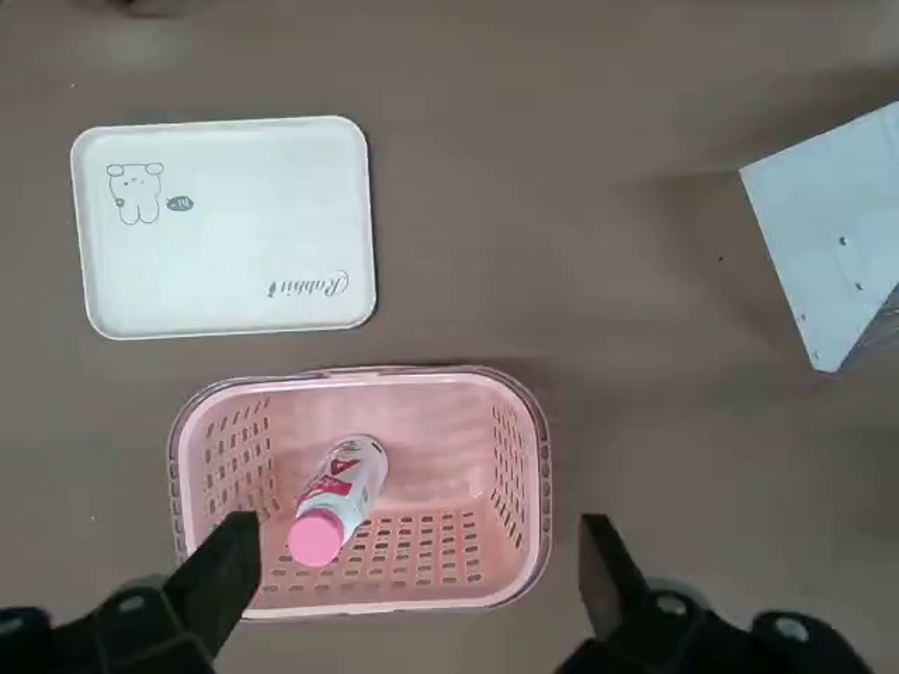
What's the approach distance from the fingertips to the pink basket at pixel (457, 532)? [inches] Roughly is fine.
approx. 15 in
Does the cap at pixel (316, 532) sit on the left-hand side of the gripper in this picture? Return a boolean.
true
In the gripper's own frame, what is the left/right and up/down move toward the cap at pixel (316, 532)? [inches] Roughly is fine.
left by 4 in, down by 5 in
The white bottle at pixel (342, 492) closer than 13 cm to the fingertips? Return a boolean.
false
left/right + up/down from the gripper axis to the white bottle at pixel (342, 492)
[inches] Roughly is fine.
left by 3 in, down by 4 in
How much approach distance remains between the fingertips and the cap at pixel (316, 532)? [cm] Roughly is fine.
approx. 23 cm
